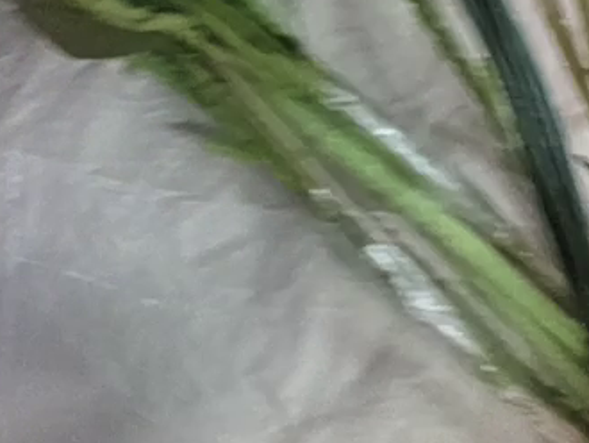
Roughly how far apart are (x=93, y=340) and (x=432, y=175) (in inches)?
3.08

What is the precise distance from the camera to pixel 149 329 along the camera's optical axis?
0.397 ft

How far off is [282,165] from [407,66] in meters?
0.059

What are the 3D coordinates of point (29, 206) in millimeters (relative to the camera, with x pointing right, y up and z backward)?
(-52, 2, -113)

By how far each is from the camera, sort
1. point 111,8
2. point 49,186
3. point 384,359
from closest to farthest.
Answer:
point 111,8 → point 49,186 → point 384,359

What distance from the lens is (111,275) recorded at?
0.119 metres

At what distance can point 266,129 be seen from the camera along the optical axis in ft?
0.369

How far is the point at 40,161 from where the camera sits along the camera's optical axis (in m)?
0.114

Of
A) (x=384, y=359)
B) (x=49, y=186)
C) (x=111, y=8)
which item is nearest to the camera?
(x=111, y=8)

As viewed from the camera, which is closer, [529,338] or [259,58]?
[259,58]

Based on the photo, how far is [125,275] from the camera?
12.0 cm

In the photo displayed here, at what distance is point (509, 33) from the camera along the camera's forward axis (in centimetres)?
11.8

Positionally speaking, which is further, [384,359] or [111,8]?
[384,359]

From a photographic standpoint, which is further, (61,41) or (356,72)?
(356,72)

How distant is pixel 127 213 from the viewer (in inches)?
4.77

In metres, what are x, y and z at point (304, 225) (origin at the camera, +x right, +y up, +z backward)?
(0.002, -0.001, -0.137)

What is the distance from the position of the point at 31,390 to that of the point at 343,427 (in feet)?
0.224

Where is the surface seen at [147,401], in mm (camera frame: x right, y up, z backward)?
(-30, -37, -118)

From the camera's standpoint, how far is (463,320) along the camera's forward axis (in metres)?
0.146

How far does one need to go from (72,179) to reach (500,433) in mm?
125

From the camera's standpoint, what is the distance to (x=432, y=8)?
14.0 cm

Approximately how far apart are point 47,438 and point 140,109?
0.070 m

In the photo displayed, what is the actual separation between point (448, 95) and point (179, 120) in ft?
0.244
